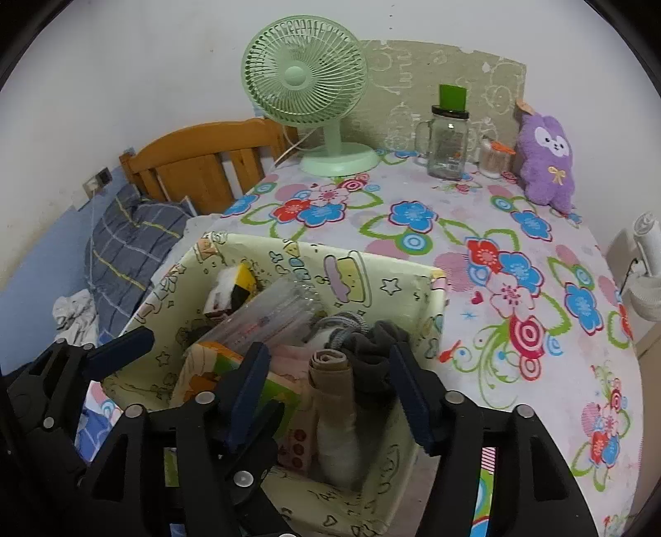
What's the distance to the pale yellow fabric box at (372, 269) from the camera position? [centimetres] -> Roughly 16.3 cm.
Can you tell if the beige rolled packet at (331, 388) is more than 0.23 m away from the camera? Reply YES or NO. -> NO.
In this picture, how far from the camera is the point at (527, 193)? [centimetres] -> Roughly 36.3 cm.
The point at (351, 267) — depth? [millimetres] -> Roughly 169 mm.
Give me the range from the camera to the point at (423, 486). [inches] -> Roughly 5.3 in.
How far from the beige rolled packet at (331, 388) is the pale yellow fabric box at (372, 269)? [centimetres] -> Roughly 7.9 cm.
